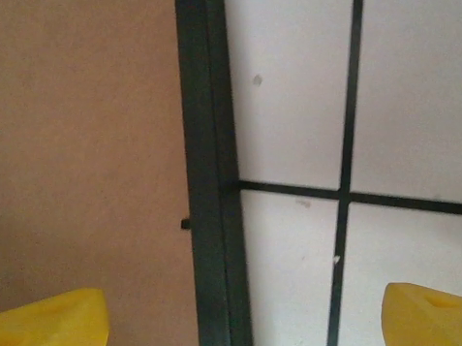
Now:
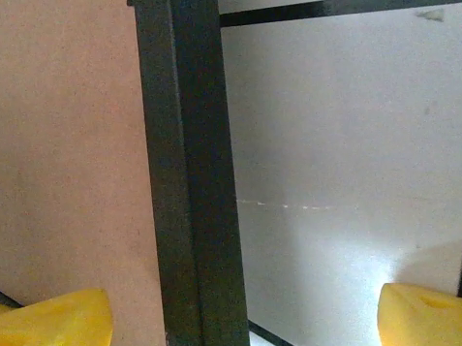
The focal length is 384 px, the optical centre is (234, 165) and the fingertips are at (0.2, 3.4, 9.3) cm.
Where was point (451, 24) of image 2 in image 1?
[313, 210]
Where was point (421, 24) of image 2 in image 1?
[299, 207]
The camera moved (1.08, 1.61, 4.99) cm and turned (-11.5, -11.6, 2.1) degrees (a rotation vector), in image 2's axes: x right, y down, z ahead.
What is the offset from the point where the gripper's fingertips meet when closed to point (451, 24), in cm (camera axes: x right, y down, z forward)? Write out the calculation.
Match in image 1: (313, 210)
Lens distortion: small
Corrected for the turn = (313, 210) rotated by (11.5, 11.6, -2.1) degrees = (399, 128)
Shift in y = 128 - 24 = 104 px
Pixels from centre = 128 - 165 = -37 px
Depth = (focal length * move down - pixels from centre * move ahead) / shift = (384 * 1.61 - (-37) * 4.99) / 104 = (618.24 - (-184.63)) / 104 = 802.87 / 104 = 7.7 cm
Right of the camera = (x - centre x) * depth / focal length = (451 - 234) * 7.7 / 384 = 4.4 cm
Down from the camera = (y - centre y) * depth / focal length = (24 - 165) * 7.7 / 384 = -2.8 cm
Offset = (right, down, depth) - fingertips = (4.4, -2.8, 7.7) - (0.2, 3.4, 9.3) = (4.2, -6.2, -1.6) cm
Between the fingers? no
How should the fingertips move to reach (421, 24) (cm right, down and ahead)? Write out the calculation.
Match in image 1: (299, 207)
Lens distortion: small
Corrected for the turn = (299, 207) rotated by (11.5, 11.6, -2.1) degrees = (383, 126)
Shift in y = 126 - 24 = 102 px
Pixels from centre = 126 - 165 = -39 px
Depth = (focal length * move down - pixels from centre * move ahead) / shift = (384 * 1.61 - (-39) * 4.99) / 102 = (618.24 - (-194.61)) / 102 = 812.85 / 102 = 8.0 cm
Right of the camera = (x - centre x) * depth / focal length = (421 - 234) * 8.0 / 384 = 3.9 cm
Down from the camera = (y - centre y) * depth / focal length = (24 - 165) * 8.0 / 384 = -2.9 cm
Offset = (right, down, depth) - fingertips = (3.9, -2.9, 8.0) - (0.2, 3.4, 9.3) = (3.7, -6.3, -1.3) cm
Between the fingers? no
